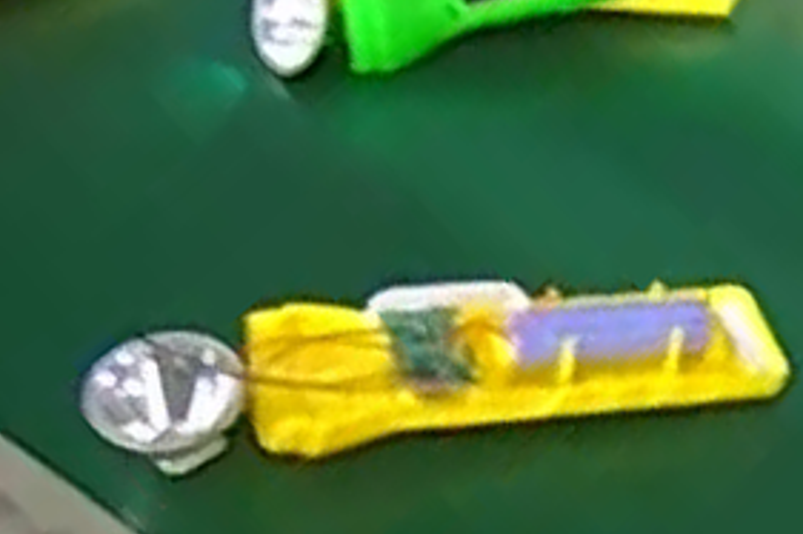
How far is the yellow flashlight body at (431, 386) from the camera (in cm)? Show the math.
Edges: (82, 408), (766, 320)
Physical span ~ 20.9 cm
Span in pixels = sqrt((766 - 82)**2 + (408 - 320)**2) = 690 px
Focal length ~ 1880 px
Depth = focal length * physical span / span in pixels = 1880 * 20.9 / 690 = 56.9 cm
